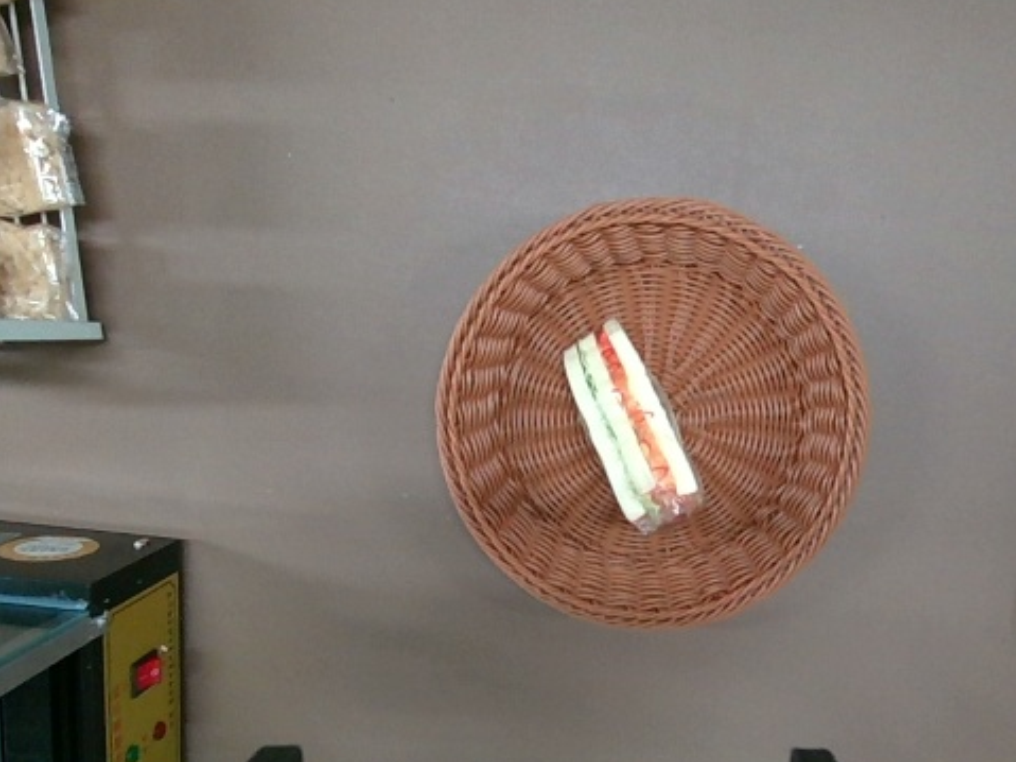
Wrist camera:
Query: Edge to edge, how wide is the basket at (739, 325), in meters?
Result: 0.291 meters.
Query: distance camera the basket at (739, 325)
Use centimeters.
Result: 58.6 centimeters.
